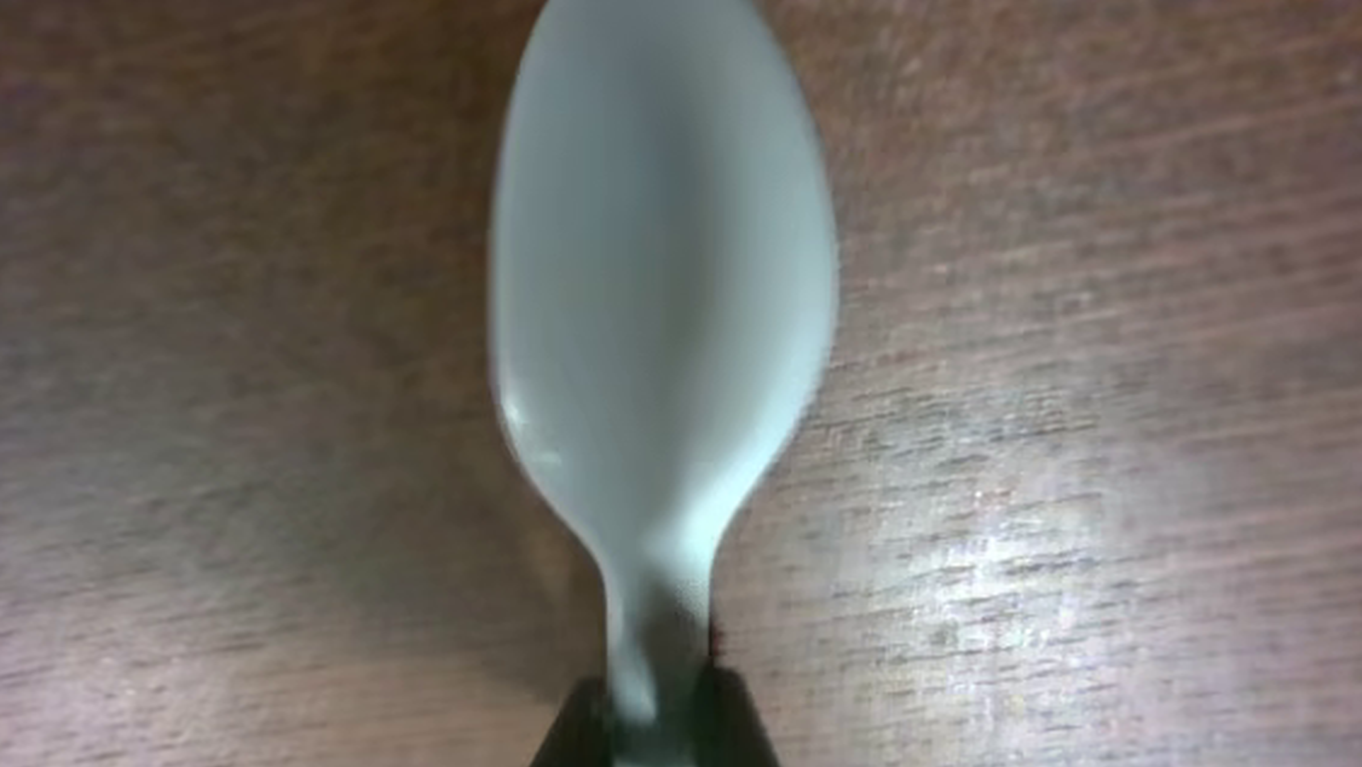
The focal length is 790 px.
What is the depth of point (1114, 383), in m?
0.08
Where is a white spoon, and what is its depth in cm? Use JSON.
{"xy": [661, 218], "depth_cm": 7.0}
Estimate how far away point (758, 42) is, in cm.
6.6
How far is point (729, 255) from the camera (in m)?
0.07
